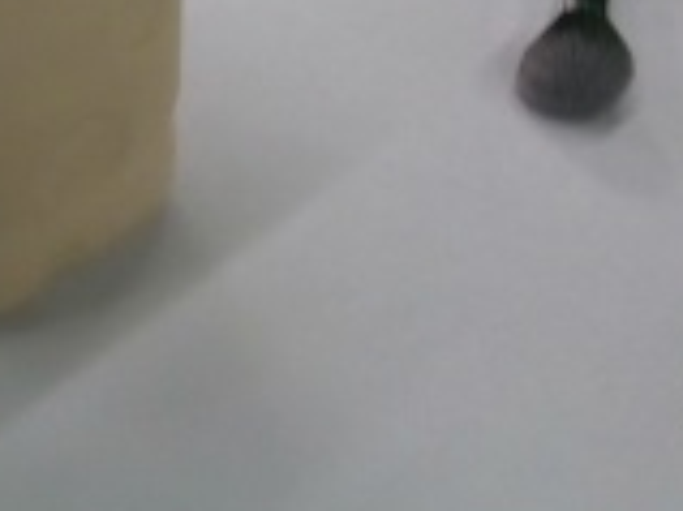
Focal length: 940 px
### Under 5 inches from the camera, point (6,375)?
No.

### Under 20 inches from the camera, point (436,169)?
Yes.

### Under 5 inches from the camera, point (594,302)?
No.

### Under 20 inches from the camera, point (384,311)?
Yes.

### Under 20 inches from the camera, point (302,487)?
Yes.

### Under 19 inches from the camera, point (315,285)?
Yes.

